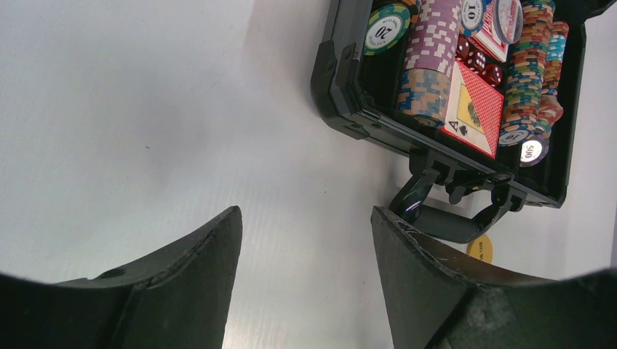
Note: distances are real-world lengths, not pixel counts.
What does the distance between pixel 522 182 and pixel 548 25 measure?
6.48 inches

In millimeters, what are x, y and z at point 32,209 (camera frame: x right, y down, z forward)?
(-121, 15, 135)

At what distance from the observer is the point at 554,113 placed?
332mm

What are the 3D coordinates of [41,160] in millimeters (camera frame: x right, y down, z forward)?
(-119, -7, 136)

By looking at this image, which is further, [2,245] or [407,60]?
[407,60]

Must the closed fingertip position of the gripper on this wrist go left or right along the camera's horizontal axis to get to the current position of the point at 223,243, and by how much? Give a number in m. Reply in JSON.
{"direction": "left", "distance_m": 0.030}

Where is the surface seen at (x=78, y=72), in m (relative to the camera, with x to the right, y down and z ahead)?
(-0.107, -0.048, 0.143)

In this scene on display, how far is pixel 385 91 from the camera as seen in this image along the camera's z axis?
0.737 feet

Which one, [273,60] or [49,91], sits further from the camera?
[273,60]

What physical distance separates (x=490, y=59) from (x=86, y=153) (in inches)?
13.24

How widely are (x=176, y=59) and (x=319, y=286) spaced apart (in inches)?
6.70

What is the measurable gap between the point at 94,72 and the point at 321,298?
192 mm

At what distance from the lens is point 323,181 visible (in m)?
0.220

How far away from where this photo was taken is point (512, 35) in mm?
302

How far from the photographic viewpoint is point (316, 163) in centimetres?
21.7

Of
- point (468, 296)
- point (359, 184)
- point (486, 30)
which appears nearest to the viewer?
point (468, 296)

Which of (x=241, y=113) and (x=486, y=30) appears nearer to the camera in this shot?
(x=241, y=113)

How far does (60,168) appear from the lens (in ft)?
0.460

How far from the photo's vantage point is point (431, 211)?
0.258 metres

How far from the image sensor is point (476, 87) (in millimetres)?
276

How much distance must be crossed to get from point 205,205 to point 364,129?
0.107 meters

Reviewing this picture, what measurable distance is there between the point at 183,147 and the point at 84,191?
5.0cm

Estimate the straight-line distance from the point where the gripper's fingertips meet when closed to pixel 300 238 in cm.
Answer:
6.7

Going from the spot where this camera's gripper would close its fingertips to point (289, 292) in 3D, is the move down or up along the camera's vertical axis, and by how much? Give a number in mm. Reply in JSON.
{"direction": "down", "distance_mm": 61}

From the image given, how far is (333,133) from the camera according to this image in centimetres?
22.4

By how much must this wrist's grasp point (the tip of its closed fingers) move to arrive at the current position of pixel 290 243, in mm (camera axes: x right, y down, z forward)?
(-11, 28, 58)

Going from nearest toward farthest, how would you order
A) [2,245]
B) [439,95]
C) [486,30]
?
[2,245] < [439,95] < [486,30]
